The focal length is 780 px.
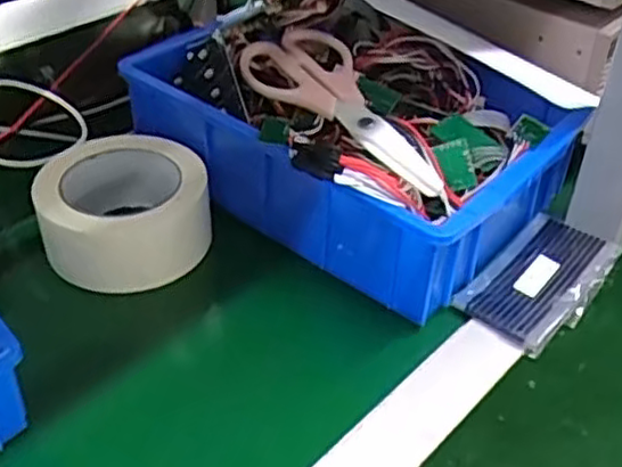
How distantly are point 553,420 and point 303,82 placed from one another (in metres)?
0.269

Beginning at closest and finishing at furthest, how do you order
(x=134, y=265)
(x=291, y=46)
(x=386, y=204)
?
(x=386, y=204)
(x=134, y=265)
(x=291, y=46)

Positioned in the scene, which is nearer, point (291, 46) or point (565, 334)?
point (565, 334)

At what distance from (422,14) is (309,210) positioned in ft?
0.692

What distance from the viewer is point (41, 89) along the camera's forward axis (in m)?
0.557

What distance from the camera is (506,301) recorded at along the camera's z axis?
49.0 cm

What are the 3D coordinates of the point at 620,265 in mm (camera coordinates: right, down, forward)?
(210, 22, 517)

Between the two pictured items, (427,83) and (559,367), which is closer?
(559,367)

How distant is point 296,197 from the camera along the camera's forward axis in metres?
0.501

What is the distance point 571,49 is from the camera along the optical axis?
60.1 cm

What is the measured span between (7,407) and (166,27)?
1.156ft

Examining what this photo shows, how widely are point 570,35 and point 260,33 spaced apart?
0.239 metres

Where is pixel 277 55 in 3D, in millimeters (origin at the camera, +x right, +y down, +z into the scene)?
(-23, -125, 547)

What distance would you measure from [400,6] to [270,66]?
0.411ft

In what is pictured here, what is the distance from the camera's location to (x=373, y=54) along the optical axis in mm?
554

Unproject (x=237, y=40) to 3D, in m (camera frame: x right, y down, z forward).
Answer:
(-0.053, -0.140, 0.569)

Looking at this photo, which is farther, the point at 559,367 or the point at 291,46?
the point at 291,46

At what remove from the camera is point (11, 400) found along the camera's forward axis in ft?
1.334

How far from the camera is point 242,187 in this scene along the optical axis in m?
0.553

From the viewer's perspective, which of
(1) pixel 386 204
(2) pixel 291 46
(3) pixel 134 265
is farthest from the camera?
(2) pixel 291 46

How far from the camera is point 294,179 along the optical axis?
484 millimetres

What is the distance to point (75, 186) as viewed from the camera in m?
0.565

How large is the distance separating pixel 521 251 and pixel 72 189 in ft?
1.053
